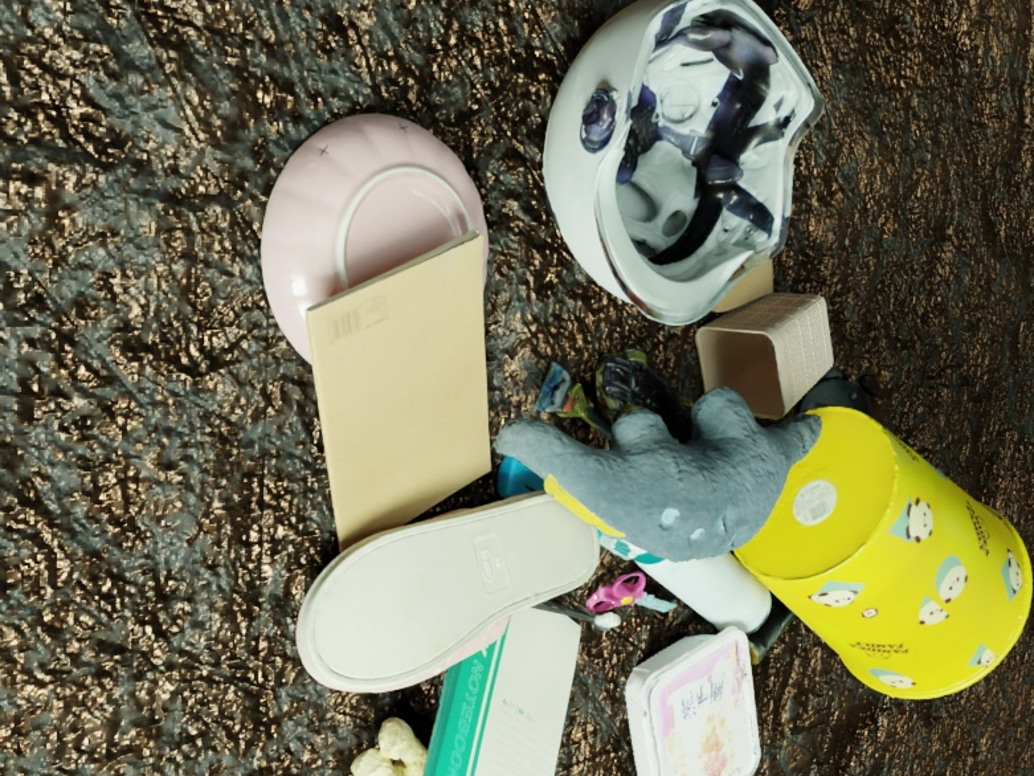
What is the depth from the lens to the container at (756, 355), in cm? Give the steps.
Edges: (697, 354), (833, 354)
Physical span across the view ≈ 13.1 cm
Span in the image = 833 - 697 = 136 px
Focal length ≈ 1210 px
Distance from the camera = focal length * physical span / span in the image = 1210 * 13.1 / 136 = 116.6 cm
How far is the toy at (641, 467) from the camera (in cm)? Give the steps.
Edges: (527, 467), (819, 420)
Physical span across the view ≈ 24.8 cm
Span in the image = sqrt((819 - 527)^2 + (467 - 420)^2) = 296 px
Distance from the camera = focal length * physical span / span in the image = 1210 * 24.8 / 296 = 101.4 cm
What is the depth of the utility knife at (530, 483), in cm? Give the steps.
Edges: (500, 462), (635, 560)
Physical span across the view ≈ 14.4 cm
Span in the image = sqrt((635 - 500)^2 + (560 - 462)^2) = 167 px
Distance from the camera = focal length * physical span / span in the image = 1210 * 14.4 / 167 = 104.3 cm
